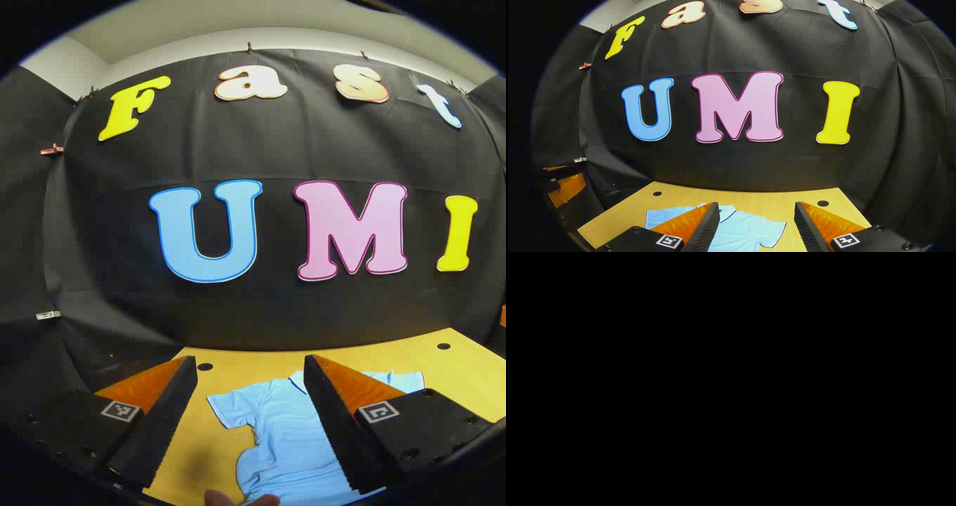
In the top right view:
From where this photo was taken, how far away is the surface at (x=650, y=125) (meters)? Approximately 0.647 m.
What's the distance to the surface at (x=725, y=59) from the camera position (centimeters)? Approximately 56.7 cm.
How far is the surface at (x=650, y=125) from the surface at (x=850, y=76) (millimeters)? Approximately 916 mm.
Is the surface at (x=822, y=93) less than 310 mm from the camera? No.
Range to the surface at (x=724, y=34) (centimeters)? Approximately 54.4 cm.
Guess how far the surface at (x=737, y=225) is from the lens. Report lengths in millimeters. Approximately 441 mm.
